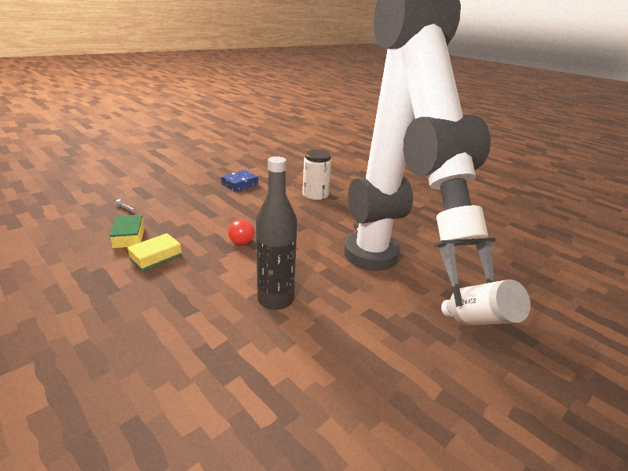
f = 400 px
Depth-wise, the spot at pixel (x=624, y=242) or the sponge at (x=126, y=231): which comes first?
The sponge at (x=126, y=231).
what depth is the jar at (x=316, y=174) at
118.1 centimetres.
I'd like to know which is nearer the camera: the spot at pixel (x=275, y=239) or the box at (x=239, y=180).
The spot at pixel (x=275, y=239).
